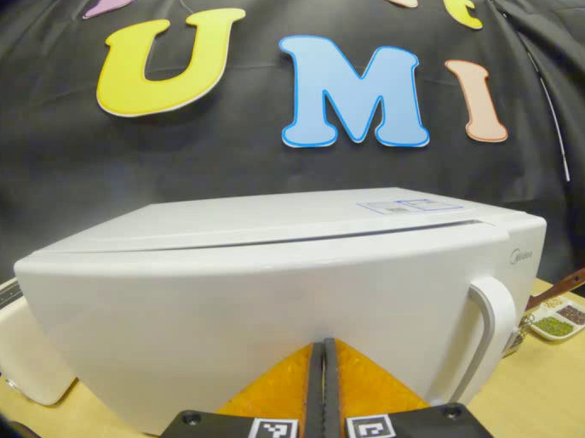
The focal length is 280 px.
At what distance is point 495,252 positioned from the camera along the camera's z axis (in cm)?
15.1

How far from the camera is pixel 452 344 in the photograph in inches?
6.02

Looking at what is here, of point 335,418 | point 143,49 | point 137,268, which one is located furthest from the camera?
point 143,49

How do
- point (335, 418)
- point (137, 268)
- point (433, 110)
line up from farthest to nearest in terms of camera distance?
point (433, 110) > point (137, 268) > point (335, 418)

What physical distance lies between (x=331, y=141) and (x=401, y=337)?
47.4cm

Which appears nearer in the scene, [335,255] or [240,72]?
[335,255]

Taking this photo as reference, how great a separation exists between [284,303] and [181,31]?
679 mm

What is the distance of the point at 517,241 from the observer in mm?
156

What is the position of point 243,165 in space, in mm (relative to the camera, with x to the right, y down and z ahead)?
(-96, -119, 520)

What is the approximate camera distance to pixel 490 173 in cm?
59.4

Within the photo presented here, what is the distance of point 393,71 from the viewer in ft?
1.797

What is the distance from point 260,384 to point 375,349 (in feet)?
0.258

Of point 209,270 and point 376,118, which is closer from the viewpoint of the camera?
point 209,270

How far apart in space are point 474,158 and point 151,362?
0.785 m

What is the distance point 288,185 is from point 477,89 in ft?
2.182

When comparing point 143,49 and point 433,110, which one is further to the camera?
point 433,110

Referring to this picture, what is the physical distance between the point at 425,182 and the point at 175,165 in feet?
1.785

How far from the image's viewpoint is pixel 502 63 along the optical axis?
0.610m

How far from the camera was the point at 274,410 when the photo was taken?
83 millimetres

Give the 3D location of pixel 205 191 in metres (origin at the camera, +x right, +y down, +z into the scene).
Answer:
(-0.170, -0.060, 0.511)

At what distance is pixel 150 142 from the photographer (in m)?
0.473

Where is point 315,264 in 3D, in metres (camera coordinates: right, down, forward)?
(0.011, 0.026, 0.135)

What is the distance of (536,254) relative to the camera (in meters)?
0.165
